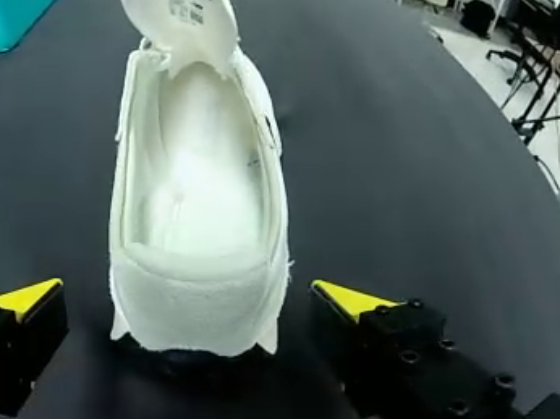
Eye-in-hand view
Depth to the tongue seen at 178,5, please. (in centimetres) Tell me briefly.
Answer:
Close to 13.8 centimeters.
Please report the distance between the lens and pixel 20,319. (in centimetres) Tell me briefly.
Answer:
The depth is 6.3 centimeters.
From where the camera stands, is pixel 5,319 or pixel 424,141 closer? Tell me briefly.
Answer:
Looks like pixel 5,319.
So how much further back is pixel 28,26 than pixel 28,152, then (centimetres)? Tell me briefly.
Answer:
Pixel 28,26 sits 11.4 centimeters further back.
Give the depth of pixel 34,243 relative to the camera. (in centimetres) Tell me briefly.
Answer:
Maybe 18.9 centimeters.
For this image, determine the depth of pixel 322,390. (in centimetres) Tell me briefly.
Answer:
About 18.1 centimeters from the camera.
What is the Euclidean distance between the tongue seen at 178,5 and pixel 20,319 (centimetres)? Tell me briefly.
Answer:
About 15.0 centimeters apart.
